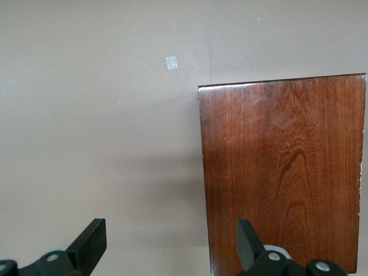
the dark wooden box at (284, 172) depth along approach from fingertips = 20.2 cm
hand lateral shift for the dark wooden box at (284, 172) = 17.2 cm right
